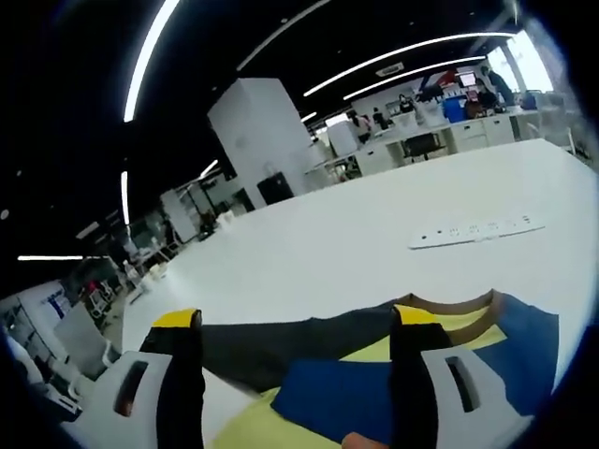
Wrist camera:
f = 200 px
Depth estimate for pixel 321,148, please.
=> 2396 millimetres.
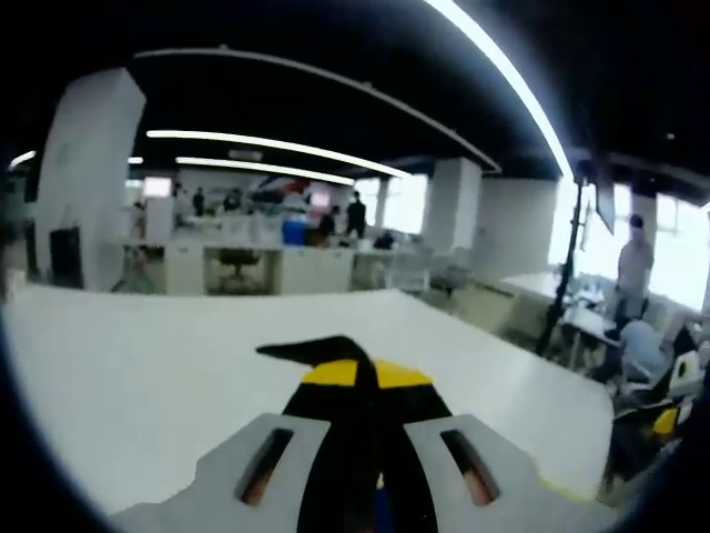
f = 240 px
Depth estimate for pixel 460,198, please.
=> 4096 millimetres.
